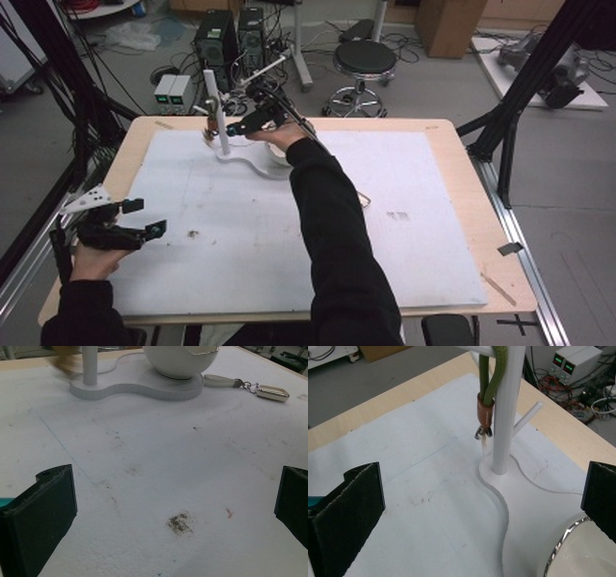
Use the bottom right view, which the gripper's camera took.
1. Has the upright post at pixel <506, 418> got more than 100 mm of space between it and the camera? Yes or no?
Yes
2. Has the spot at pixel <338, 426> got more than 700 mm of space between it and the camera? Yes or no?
No
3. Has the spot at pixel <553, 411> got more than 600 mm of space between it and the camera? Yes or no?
No
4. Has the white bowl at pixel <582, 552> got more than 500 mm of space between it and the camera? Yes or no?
No
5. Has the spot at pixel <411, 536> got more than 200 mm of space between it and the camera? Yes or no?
Yes
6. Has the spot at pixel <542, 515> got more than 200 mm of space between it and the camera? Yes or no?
Yes
